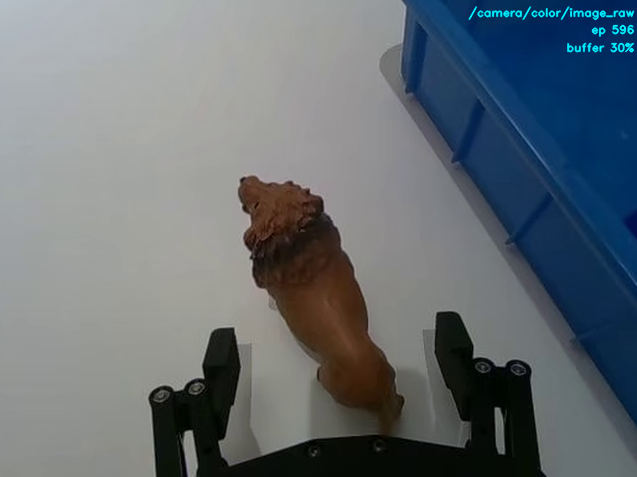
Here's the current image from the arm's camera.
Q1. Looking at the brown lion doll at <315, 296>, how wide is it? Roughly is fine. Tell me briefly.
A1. Maybe 3 centimetres.

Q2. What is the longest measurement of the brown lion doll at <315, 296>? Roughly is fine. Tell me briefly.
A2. My estimate is 7 centimetres.

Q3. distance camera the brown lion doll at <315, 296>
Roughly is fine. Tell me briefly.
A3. Roughly 15 centimetres from the viewpoint.

